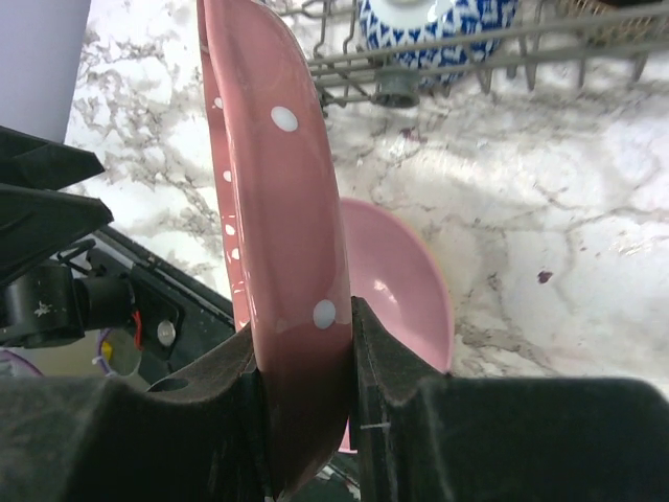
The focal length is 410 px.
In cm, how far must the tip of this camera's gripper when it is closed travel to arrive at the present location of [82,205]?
15.3

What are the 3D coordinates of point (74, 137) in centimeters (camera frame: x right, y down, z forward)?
(-37.7, -16.7, 58.0)

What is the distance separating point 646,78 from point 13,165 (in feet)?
1.331

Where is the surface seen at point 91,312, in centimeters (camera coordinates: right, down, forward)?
(-27.2, 6.4, 44.9)

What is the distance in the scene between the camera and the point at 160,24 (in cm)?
48.3

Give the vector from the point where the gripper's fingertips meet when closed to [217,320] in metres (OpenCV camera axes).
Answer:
(-0.123, 0.052, 0.292)

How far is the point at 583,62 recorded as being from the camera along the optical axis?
0.878 feet

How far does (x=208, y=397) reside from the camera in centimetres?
6.1

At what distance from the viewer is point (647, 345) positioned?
253 millimetres

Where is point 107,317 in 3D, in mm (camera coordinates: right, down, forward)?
(-265, 73, 467)

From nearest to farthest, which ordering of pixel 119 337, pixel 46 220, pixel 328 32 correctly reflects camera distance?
pixel 46 220, pixel 328 32, pixel 119 337

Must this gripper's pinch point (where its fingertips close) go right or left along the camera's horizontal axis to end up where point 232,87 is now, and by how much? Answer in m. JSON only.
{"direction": "left", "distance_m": 0.018}

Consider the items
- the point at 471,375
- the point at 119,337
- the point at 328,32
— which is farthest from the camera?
the point at 119,337

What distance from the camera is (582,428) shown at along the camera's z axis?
31mm

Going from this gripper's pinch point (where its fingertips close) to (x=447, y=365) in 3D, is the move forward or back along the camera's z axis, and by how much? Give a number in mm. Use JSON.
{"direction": "forward", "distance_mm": 123}

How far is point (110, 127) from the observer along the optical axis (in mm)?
537

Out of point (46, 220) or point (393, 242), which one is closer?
point (46, 220)

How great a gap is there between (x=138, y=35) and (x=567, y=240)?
1.754 ft

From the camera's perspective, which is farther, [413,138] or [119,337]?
[119,337]

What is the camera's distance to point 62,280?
1.361ft

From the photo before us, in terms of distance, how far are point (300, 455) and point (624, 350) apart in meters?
0.250

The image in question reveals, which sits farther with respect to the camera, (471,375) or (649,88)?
(471,375)

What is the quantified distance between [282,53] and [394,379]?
0.274 feet

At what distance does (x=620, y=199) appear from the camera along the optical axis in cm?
26.0

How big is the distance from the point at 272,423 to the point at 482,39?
25.3 cm

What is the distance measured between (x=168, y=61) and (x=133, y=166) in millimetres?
135

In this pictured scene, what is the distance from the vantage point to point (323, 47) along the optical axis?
36.9cm
